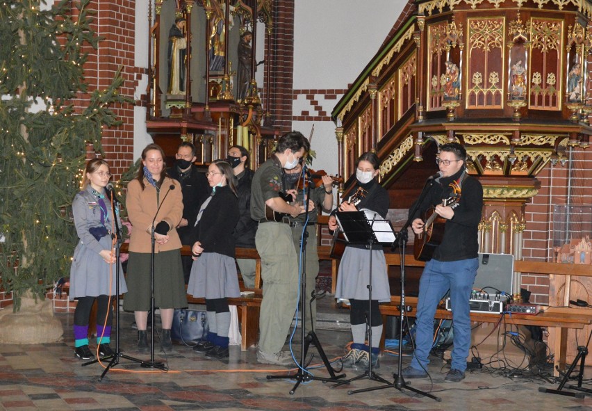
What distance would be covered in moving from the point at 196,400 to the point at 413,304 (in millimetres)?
2787

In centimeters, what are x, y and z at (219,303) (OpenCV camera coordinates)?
(-74, 95, 894)

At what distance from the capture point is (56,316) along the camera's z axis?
11094 mm

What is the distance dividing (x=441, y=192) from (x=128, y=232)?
419cm

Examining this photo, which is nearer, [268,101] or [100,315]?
[100,315]

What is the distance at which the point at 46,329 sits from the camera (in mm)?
9586

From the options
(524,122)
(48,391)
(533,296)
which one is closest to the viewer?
(48,391)

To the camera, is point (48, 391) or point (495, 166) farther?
point (495, 166)

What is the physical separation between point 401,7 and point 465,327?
9.01 meters

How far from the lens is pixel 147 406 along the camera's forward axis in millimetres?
7012

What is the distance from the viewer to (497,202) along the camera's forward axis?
10.4 metres

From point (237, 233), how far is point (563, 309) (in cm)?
353

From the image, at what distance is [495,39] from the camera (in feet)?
31.8

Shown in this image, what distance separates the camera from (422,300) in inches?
324

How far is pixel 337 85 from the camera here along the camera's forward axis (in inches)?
642

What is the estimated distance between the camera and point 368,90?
11.5 meters

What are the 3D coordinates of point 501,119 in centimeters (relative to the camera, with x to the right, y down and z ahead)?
(217, -90, 973)

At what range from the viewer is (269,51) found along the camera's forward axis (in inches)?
622

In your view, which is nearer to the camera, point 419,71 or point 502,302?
point 502,302

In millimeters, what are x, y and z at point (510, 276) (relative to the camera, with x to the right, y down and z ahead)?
(2060, 681, 8836)

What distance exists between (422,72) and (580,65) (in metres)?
1.69

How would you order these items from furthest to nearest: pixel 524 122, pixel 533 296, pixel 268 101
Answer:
pixel 268 101 → pixel 533 296 → pixel 524 122

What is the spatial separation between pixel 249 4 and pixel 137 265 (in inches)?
291
